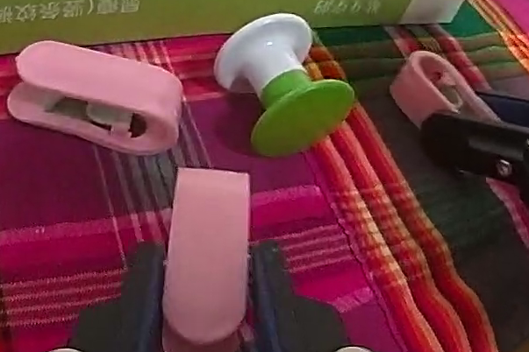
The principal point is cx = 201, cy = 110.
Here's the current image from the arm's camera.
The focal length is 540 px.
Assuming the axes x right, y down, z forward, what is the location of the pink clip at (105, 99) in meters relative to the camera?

(-0.026, -0.005, 0.140)

